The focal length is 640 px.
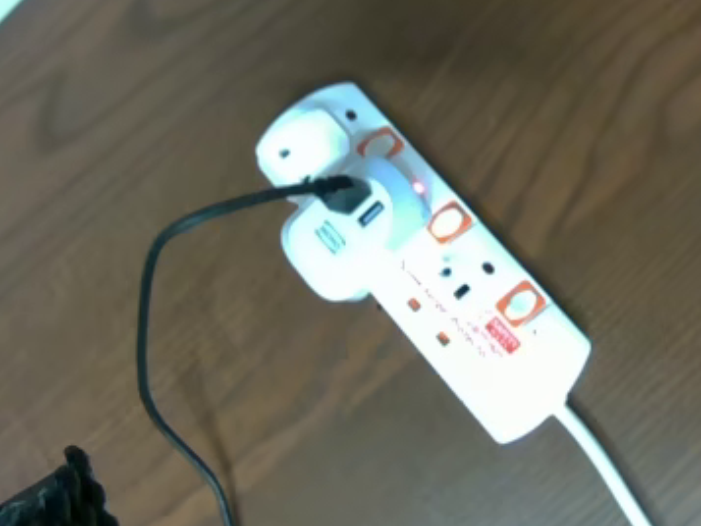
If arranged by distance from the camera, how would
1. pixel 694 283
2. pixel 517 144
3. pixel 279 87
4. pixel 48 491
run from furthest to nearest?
pixel 279 87
pixel 517 144
pixel 694 283
pixel 48 491

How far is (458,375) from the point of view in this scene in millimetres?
311

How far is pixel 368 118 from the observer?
339 millimetres

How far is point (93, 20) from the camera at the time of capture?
1.413 feet

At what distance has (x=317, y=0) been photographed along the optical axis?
1.258 ft

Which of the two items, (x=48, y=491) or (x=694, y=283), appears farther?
(x=694, y=283)

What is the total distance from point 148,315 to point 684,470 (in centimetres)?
30.8

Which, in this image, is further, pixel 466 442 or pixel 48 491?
pixel 466 442

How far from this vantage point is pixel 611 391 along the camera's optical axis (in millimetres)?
309

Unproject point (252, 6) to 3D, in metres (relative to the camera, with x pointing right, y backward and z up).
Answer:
(-0.059, -0.397, 0.157)

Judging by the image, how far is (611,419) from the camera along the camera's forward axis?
308 mm

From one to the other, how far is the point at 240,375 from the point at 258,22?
8.37 inches

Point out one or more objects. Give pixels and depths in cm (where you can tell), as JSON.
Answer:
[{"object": "strip", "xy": [458, 303], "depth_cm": 31.3}, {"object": "cable", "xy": [156, 415]}, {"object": "plug", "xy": [326, 197], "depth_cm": 29.7}]

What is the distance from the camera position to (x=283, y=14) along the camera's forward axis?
38.9 cm

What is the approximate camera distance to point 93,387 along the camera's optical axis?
0.401 metres

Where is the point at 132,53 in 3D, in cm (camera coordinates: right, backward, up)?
(-13.8, -41.9, 13.3)

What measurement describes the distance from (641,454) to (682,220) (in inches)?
4.67

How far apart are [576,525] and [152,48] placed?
1.225 ft
